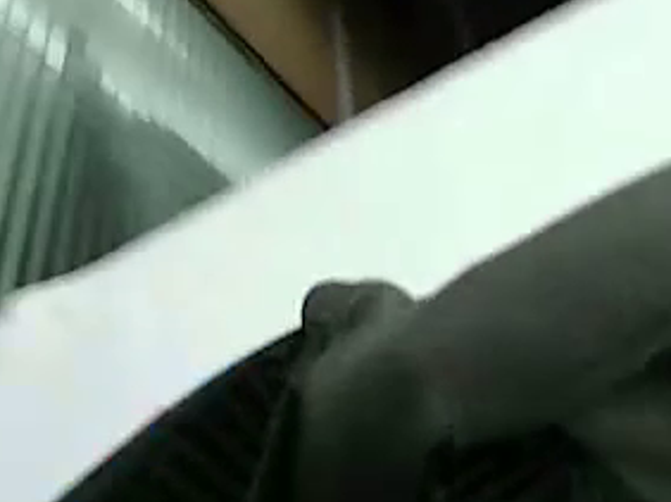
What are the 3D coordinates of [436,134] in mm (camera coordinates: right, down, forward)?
(56, -65, 592)

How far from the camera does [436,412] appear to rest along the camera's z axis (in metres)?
0.112

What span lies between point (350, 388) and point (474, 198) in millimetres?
441

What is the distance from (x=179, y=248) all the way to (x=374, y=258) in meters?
0.156

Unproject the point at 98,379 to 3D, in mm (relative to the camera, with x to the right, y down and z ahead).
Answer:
(-138, 75, 648)

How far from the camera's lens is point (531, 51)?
22.90 inches

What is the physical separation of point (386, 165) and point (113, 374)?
0.202 meters

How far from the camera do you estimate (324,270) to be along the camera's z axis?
1.918 ft

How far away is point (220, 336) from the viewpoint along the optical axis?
1.991 ft

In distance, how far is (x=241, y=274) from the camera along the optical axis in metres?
0.625

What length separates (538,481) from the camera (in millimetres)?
103

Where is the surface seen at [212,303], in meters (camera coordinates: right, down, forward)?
(-0.070, 0.030, 0.626)

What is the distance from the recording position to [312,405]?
0.387 feet

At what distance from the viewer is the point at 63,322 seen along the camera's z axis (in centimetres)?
70.2

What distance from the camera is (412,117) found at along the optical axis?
0.611m
